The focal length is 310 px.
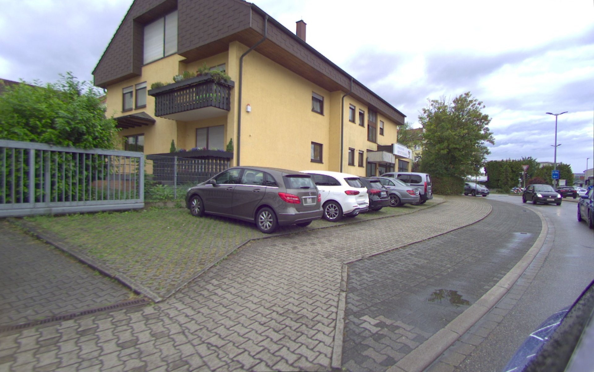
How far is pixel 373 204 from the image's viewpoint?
1192 centimetres

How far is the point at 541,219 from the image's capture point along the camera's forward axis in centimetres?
1288

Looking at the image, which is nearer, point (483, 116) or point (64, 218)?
point (64, 218)

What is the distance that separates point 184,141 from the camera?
1526 centimetres

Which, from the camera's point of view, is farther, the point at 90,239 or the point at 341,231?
the point at 341,231

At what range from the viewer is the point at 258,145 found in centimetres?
1380

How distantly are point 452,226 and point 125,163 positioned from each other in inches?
402

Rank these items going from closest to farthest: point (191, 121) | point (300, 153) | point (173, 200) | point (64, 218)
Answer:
point (64, 218) → point (173, 200) → point (191, 121) → point (300, 153)

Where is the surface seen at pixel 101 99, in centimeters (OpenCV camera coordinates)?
(-525, -219, 841)

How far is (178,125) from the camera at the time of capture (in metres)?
15.0

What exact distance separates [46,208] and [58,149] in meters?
1.39

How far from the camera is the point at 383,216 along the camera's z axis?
11.6 metres

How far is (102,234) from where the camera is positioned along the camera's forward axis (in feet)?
20.0

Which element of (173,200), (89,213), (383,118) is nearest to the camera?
(89,213)

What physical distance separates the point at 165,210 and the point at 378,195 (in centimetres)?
776

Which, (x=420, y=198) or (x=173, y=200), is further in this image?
(x=420, y=198)

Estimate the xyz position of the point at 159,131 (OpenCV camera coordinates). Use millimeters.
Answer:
(-6815, -2477, 15693)

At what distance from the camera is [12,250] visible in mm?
4999

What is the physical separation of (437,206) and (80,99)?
16.5m

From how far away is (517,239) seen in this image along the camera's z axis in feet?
27.5

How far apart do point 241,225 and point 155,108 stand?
29.0 feet

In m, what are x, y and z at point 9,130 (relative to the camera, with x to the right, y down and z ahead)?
(-6.76, -1.19, 7.32)

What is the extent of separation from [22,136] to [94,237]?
140 inches
